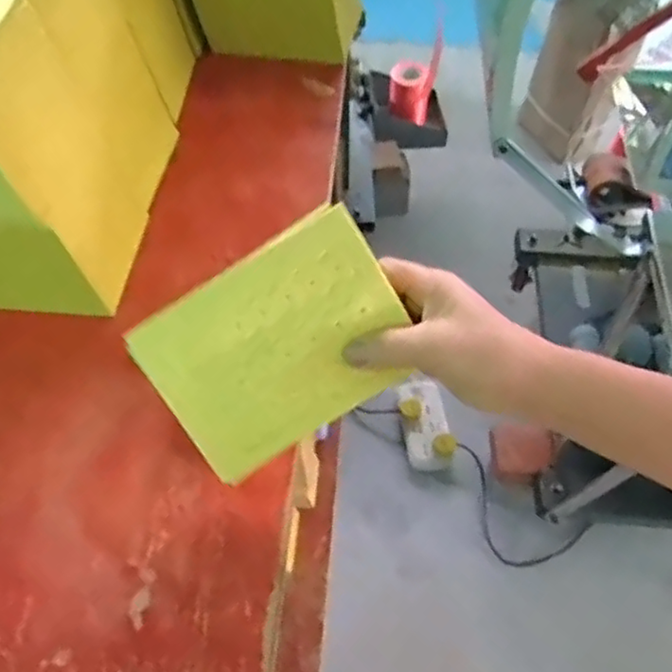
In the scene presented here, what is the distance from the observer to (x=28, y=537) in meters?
0.458

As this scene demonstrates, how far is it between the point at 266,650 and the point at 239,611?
0.097 feet

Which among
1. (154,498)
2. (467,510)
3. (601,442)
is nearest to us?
(601,442)

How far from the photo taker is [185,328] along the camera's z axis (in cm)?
40.5

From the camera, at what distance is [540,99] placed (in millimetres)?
1770

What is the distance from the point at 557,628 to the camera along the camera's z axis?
4.037 ft

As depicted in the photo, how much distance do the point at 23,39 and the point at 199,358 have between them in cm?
25.4

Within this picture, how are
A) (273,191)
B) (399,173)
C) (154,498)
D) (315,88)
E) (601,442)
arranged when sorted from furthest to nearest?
(399,173) → (315,88) → (273,191) → (154,498) → (601,442)

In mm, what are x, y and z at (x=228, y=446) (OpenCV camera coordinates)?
(-69, 71, 419)

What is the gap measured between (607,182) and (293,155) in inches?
24.78

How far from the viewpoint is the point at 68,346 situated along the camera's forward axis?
53.8 cm

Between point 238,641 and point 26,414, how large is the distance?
0.241 metres

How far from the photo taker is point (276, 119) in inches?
27.68

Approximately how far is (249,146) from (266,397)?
1.147ft

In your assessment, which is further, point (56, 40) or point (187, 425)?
point (56, 40)

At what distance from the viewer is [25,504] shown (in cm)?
47.2

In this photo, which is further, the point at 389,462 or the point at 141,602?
the point at 389,462

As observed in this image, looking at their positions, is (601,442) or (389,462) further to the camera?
(389,462)

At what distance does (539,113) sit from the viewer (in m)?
1.830

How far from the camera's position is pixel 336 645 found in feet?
4.035

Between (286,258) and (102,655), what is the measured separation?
0.275 metres

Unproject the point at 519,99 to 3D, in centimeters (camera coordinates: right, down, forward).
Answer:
(60.4, -77.8, 215.6)

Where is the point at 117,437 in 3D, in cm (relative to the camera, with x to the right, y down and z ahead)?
(-16.3, 7.6, 48.9)
